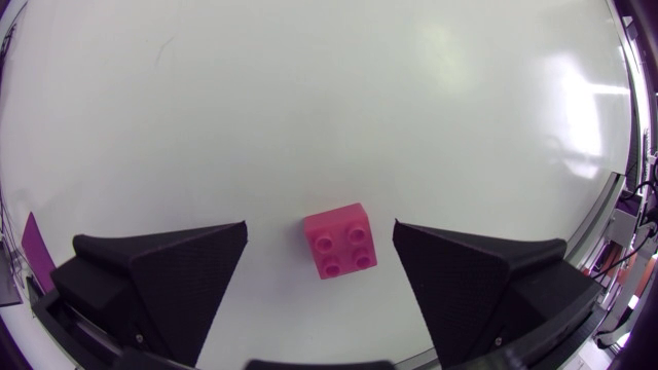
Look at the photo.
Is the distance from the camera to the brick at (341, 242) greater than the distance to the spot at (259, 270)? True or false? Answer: False
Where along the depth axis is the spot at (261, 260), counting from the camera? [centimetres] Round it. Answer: 13 cm, roughly.
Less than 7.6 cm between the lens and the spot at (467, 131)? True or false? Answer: False
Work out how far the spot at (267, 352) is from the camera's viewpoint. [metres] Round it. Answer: Maybe 0.15 m.
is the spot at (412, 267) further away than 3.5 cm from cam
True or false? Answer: True
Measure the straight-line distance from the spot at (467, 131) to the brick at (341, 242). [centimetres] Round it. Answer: Around 10 cm, point to point.
